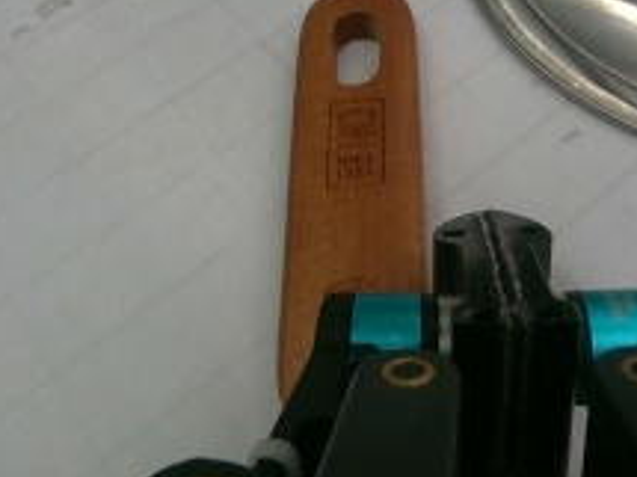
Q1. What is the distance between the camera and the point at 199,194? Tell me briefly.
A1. The depth is 133 mm.

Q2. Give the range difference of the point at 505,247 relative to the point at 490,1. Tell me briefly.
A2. Around -57 mm, I think.

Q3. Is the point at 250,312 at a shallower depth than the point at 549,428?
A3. no

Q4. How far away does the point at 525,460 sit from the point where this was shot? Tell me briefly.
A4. About 72 mm.

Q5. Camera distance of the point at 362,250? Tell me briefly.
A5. Depth: 113 mm.

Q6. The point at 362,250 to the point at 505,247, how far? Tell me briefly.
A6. The distance is about 35 mm.

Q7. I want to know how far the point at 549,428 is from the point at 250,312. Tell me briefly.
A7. I'd say 63 mm.

